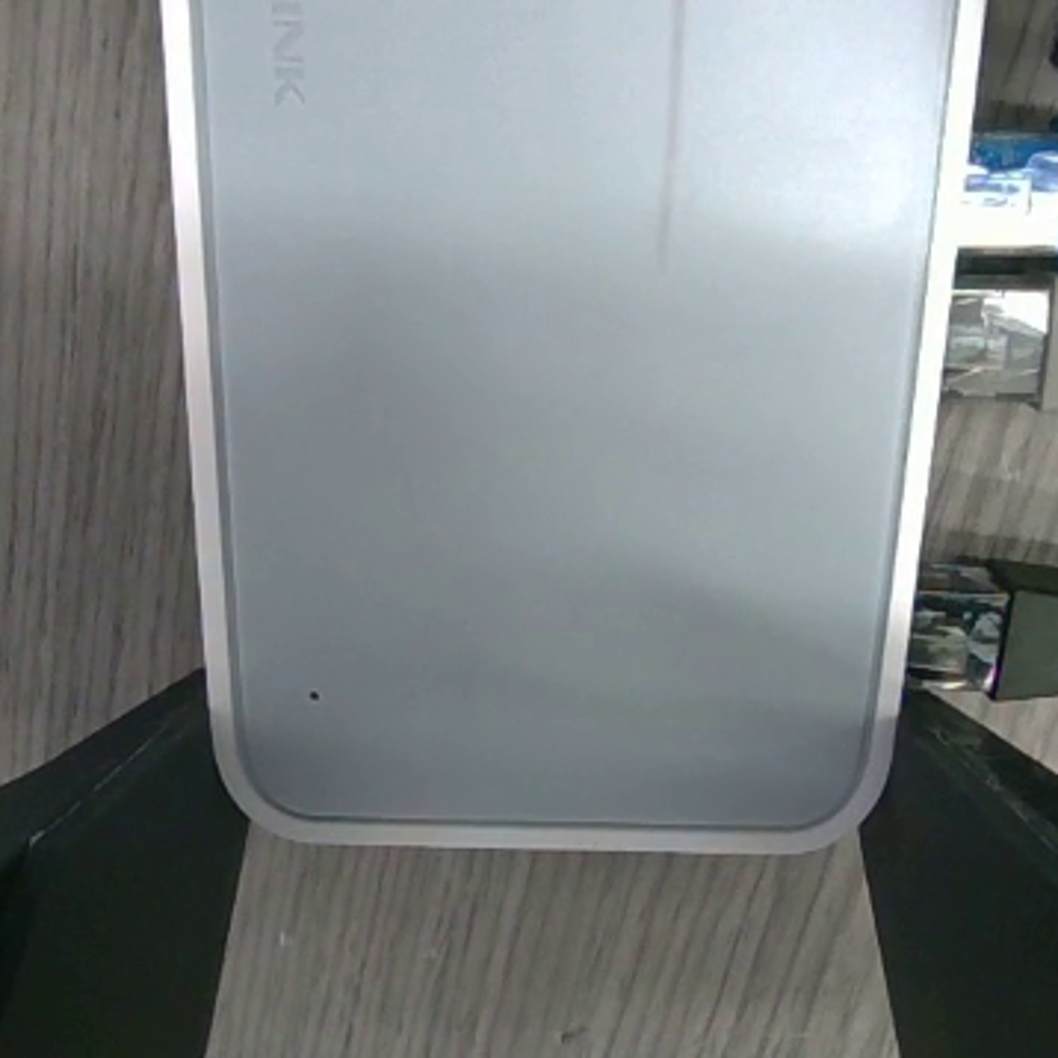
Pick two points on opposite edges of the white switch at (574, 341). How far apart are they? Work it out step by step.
Physical size ≈ 6.8 cm
Opposite edges: (184, 341), (941, 341)
Size in the image = 941 − 184 = 757 px
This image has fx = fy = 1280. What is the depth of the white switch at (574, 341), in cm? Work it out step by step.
Depth = focal length × physical size ÷ size in the image = 1280 × 6.8 ÷ 757 = 11.5 cm
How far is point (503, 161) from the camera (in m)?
0.110
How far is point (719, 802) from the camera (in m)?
0.131
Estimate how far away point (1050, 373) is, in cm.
12.5
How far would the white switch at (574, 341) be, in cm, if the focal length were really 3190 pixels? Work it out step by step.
Depth = focal length × physical size ÷ size in the image = 3190 × 6.8 ÷ 757 = 28.7 cm
